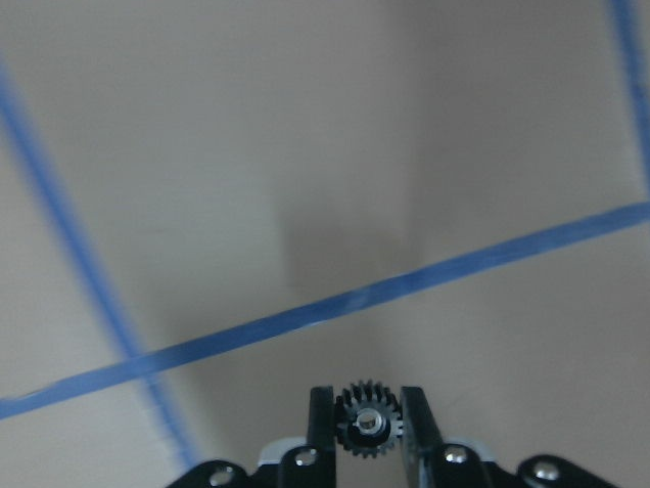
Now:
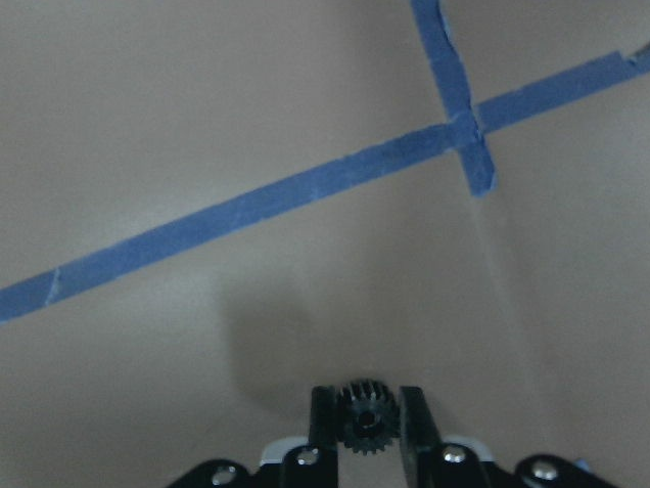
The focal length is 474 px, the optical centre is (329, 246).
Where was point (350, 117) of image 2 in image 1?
[579, 192]
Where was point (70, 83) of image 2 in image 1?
[387, 159]
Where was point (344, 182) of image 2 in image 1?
[568, 238]
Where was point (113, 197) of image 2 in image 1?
[406, 240]
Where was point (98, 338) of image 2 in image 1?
[380, 336]
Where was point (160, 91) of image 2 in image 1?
[450, 168]
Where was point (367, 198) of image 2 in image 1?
[582, 250]
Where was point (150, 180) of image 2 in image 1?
[433, 229]
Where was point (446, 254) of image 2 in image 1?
[631, 292]
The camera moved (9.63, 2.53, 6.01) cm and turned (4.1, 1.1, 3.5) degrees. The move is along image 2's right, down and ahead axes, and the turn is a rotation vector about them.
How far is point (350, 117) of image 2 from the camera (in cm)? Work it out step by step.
Match in image 1: (579, 192)
Lens distortion: small
Corrected for the turn = (579, 192) rotated by (-4.1, -1.1, -3.5) degrees = (563, 212)
Disparity in x = 563 − 350 = 213 px
Pixels from centre = 563 − 329 = 234 px
Depth = (focal length × move right − pixels from centre × move ahead) ÷ disparity = (474 × 9.63 − 234 × 6.01) ÷ 213 = (4564.62 − 1406.34) ÷ 213 = 3158.28 ÷ 213 = 14.8 cm
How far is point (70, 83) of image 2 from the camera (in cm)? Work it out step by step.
Match in image 1: (387, 159)
Lens distortion: small
Corrected for the turn = (387, 159) rotated by (-4.1, -1.1, -3.5) degrees = (373, 191)
Disparity in x = 373 − 70 = 303 px
Pixels from centre = 373 − 329 = 44 px
Depth = (focal length × move right − pixels from centre × move ahead) ÷ disparity = (474 × 9.63 − 44 × 6.01) ÷ 303 = (4564.62 − 264.44) ÷ 303 = 4300.18 ÷ 303 = 14.2 cm
